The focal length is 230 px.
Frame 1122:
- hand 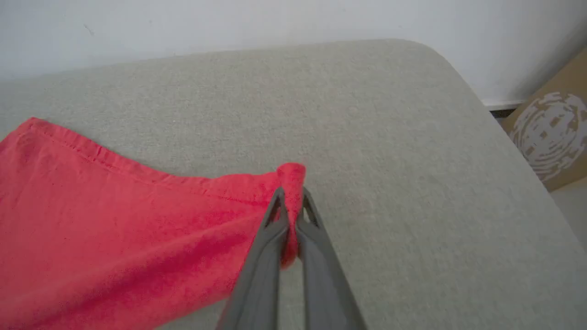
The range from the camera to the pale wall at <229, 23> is 0.40 m.
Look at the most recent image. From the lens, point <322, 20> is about 0.41 m away.
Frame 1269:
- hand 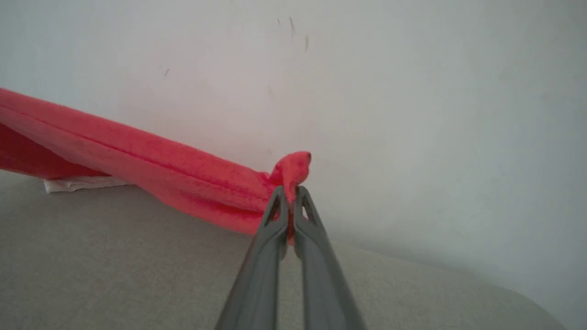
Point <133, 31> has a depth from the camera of 0.30 m.
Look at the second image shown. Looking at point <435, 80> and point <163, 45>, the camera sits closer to point <435, 80>.
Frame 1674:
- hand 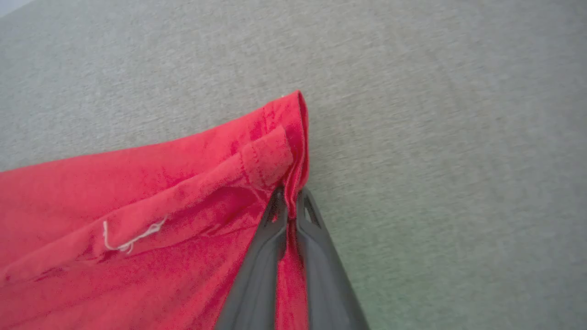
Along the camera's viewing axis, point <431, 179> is 0.12 m out.
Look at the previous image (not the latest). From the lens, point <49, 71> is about 0.38 m away.
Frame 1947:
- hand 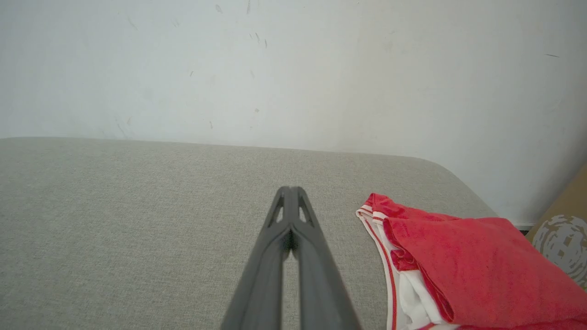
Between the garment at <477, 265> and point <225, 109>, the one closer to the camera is the garment at <477, 265>.
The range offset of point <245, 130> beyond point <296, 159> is 0.17 m.
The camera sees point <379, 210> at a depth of 0.28 m.
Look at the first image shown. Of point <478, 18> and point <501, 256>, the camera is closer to point <501, 256>.
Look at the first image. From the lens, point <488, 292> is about 0.17 m away.
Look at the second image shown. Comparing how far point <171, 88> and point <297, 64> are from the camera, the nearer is point <297, 64>.
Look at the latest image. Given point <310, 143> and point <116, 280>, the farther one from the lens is point <310, 143>.
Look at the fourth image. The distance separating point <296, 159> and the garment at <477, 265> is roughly 0.31 m.
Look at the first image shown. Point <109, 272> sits 0.16 m from the camera.
